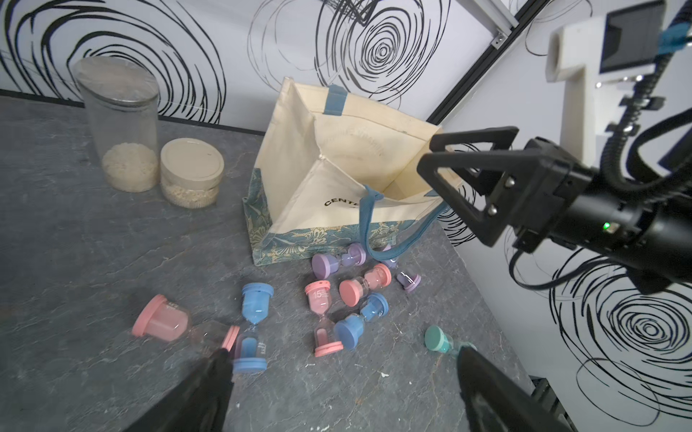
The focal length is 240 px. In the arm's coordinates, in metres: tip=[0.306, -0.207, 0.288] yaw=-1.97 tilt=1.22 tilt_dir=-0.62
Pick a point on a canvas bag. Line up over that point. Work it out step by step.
Canvas bag: pixel (340, 143)
Where the gripper would land: (222, 404)
Gap right in the picture ≈ 0.071 m
Gap up in the picture ≈ 0.347 m
Picture right, in the arm's axes = (cos(yaw), sin(yaw)) = (cos(-1.97), sin(-1.97)) = (-0.389, -0.921)
Picture up, in the arm's axes = (-sin(yaw), cos(yaw)) = (0.921, -0.389)
Move = gap right × picture right + gap up × picture up = 0.071 × (-0.389, -0.921) + 0.347 × (0.921, -0.389) = (0.292, -0.200) m
Target = tip + move = (0.306, -0.207) + (0.292, -0.200) = (0.598, -0.407) m
Distance to move = √(0.292² + (-0.200)²) = 0.354 m
Lined up to begin with (within 0.02 m)? 0.354 ≥ 0.02, so no
